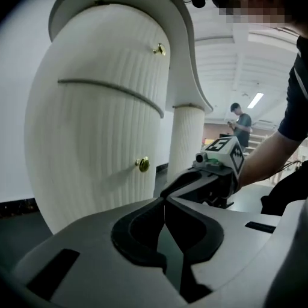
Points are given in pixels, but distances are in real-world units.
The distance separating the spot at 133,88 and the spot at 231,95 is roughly 171 inches.
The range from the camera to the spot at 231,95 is 96 inches.
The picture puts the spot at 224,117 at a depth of 176 inches.
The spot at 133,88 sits 5 inches from the camera.
